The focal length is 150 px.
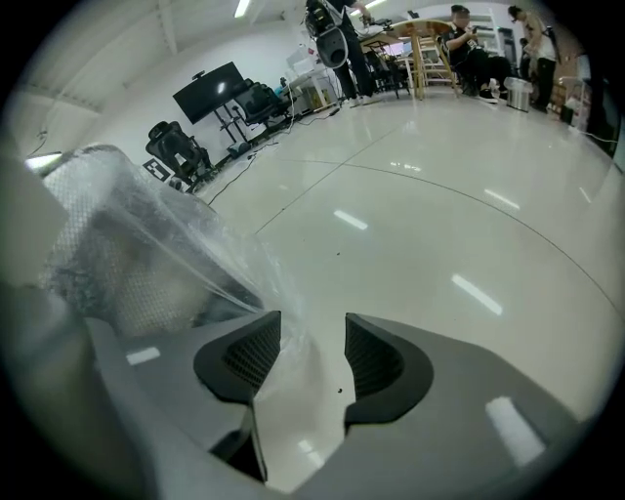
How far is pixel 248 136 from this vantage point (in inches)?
100.98

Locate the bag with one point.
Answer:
(205, 249)

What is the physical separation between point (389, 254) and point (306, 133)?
4.107 feet

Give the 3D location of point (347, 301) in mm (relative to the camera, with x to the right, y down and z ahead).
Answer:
(44, 71, 177)

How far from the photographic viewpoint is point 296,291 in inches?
8.48

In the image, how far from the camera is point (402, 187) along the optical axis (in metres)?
0.26

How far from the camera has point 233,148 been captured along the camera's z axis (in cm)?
220.8

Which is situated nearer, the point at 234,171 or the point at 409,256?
the point at 409,256

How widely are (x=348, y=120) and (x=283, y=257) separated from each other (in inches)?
43.55

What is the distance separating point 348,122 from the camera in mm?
789

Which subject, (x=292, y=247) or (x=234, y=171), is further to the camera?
(x=234, y=171)

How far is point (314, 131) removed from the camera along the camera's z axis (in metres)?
0.95

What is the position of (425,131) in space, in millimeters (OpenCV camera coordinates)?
(410, -414, 373)

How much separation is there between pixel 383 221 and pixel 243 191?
25.36 inches

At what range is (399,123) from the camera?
1.619 ft

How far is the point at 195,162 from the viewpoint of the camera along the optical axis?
4.968 feet

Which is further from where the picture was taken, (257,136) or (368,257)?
(257,136)
